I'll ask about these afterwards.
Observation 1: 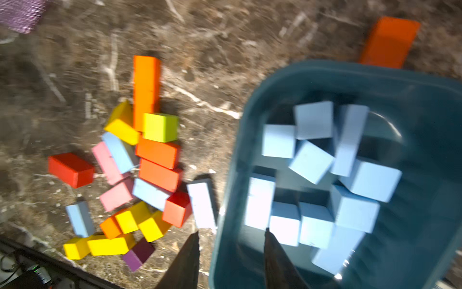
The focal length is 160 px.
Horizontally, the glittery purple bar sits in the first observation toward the left.
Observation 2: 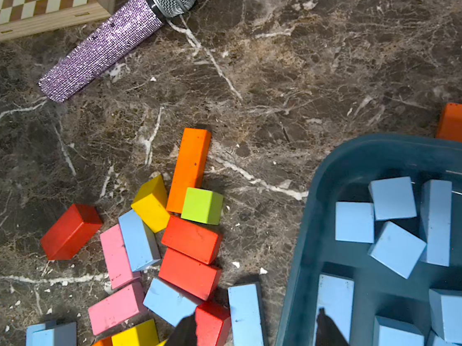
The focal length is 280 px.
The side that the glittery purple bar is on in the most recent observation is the left.
